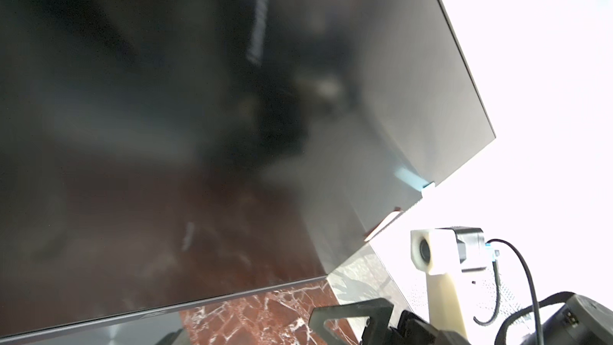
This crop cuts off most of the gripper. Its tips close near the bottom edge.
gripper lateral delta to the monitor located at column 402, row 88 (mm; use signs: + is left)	-66
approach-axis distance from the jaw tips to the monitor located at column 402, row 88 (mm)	137
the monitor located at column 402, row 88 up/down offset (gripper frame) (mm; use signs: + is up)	70
